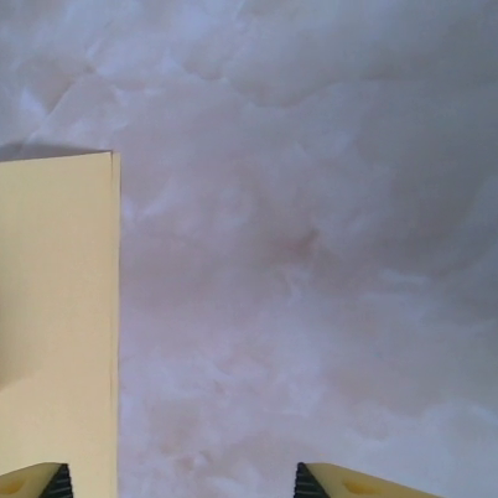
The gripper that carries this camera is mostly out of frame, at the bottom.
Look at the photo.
From the wrist camera, does the creased yellow paper sheet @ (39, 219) show up left or right of the gripper?
left
vertical offset of the creased yellow paper sheet from the tool axis in the gripper's own frame in centimetres?
0.9 up
Along the approach direction, how far must the gripper still advance to reach the creased yellow paper sheet in centimetres?
15.2
